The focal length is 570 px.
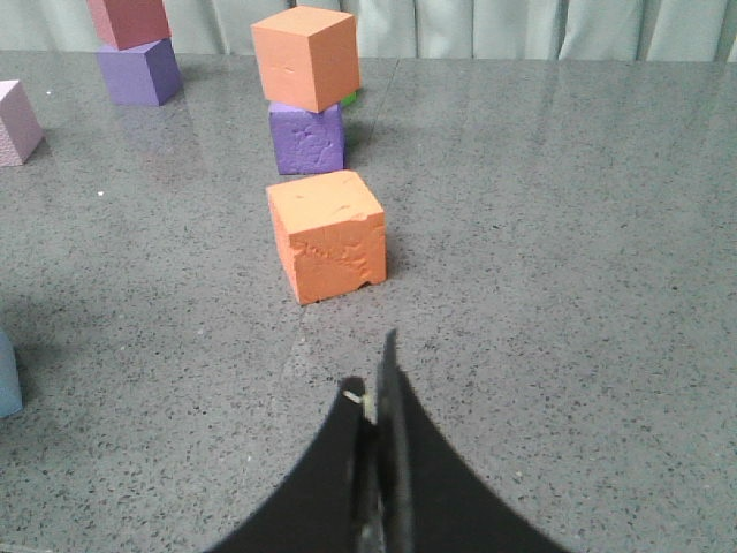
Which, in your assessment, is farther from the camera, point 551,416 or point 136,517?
point 551,416

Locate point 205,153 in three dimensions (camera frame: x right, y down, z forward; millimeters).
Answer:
(-153, -105, 547)

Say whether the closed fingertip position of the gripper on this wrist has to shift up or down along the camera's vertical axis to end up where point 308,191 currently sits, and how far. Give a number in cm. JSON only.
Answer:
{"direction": "up", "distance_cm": 7.9}

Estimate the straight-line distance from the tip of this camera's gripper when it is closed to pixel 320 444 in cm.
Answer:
3.2

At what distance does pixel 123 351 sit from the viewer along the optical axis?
352mm

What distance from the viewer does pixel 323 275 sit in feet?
1.202

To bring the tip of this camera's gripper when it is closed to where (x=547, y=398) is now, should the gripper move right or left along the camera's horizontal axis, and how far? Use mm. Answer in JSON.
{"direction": "right", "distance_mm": 97}

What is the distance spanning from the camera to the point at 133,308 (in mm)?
383

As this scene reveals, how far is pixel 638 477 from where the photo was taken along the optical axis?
27.3 centimetres

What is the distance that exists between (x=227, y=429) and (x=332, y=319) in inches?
3.76

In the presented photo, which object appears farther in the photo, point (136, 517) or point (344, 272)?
point (344, 272)

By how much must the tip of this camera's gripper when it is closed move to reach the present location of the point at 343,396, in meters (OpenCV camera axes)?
(-0.007, -0.008, -0.015)

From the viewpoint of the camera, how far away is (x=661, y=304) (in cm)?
36.1

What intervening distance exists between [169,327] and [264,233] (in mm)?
110

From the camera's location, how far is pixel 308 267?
14.09 inches

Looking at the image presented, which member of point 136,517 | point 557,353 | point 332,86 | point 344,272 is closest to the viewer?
point 136,517

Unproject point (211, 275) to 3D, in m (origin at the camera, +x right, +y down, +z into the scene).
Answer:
(-0.109, 0.009, 0.405)

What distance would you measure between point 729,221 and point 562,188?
0.121 metres

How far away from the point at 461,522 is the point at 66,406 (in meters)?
0.317

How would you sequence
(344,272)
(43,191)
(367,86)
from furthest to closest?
1. (367,86)
2. (43,191)
3. (344,272)

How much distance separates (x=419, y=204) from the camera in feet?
1.519

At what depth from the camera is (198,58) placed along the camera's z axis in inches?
29.64

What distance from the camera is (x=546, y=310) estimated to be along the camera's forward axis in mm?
362

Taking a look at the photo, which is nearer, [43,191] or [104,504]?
[104,504]

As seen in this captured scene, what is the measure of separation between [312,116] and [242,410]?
10.22 inches

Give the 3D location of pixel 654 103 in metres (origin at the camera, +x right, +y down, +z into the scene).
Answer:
(0.297, -0.164, 0.587)

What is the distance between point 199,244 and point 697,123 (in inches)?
18.63
